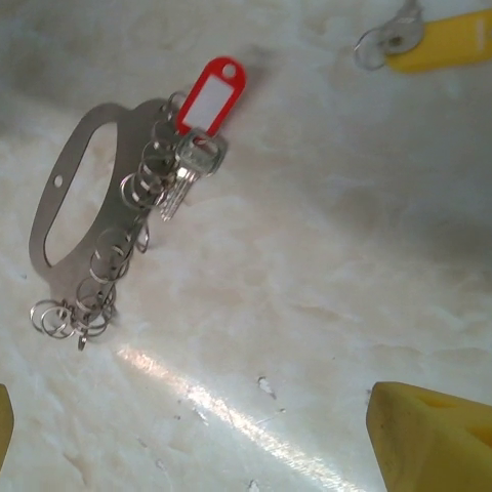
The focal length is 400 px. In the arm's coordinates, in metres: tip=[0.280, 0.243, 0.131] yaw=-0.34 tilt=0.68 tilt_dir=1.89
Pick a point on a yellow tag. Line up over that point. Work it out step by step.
Yellow tag: at (448, 39)
Going straight down, the gripper lands at: (296, 336)
Offset right in the image ≈ 0.070 m
Offset up in the image ≈ 0.134 m
Image right, in the arm's axes = (cos(yaw), sin(yaw)) = (cos(-0.34), sin(-0.34)) = (0.943, -0.333)
Image up, in the arm's axes = (-sin(yaw), cos(yaw)) = (0.333, 0.943)
Move = offset right · image right + offset up · image up = 0.070 · (0.943, -0.333) + 0.134 · (0.333, 0.943) = (0.111, 0.103) m
New position = tip + move = (0.280, 0.243) + (0.111, 0.103) = (0.391, 0.346) m
Distance to move = √(0.111² + 0.103²) = 0.151 m
Already lined up (within 0.02 m)? 0.151 ≥ 0.02, so no
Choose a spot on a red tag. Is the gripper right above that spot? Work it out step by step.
Red tag: at (209, 97)
Going straight down, the gripper lands at: (296, 336)
Offset right in the image ≈ -0.036 m
Offset up in the image ≈ 0.121 m
Image right, in the arm's axes = (cos(yaw), sin(yaw)) = (cos(-0.34), sin(-0.34)) = (0.943, -0.333)
Image up, in the arm's axes = (-sin(yaw), cos(yaw)) = (0.333, 0.943)
Move = offset right · image right + offset up · image up = -0.036 · (0.943, -0.333) + 0.121 · (0.333, 0.943) = (0.006, 0.126) m
New position = tip + move = (0.280, 0.243) + (0.006, 0.126) = (0.286, 0.369) m
Distance to move = √(0.006² + 0.126²) = 0.126 m
Lined up (within 0.02 m)? 0.126 ≥ 0.02, so no
